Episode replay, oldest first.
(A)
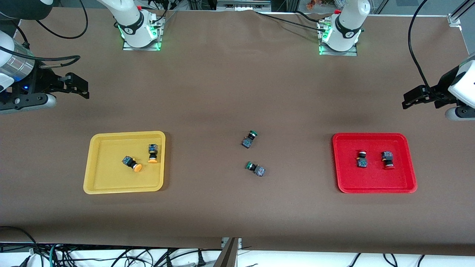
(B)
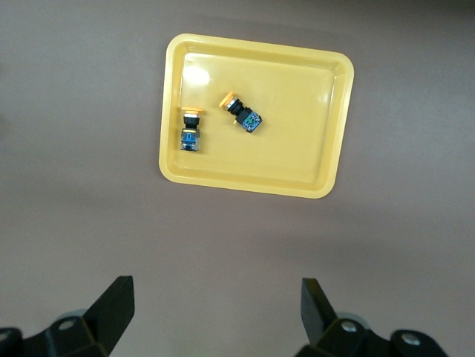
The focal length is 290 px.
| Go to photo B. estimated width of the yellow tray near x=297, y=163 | 337 mm |
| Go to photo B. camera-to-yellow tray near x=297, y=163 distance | 565 mm |
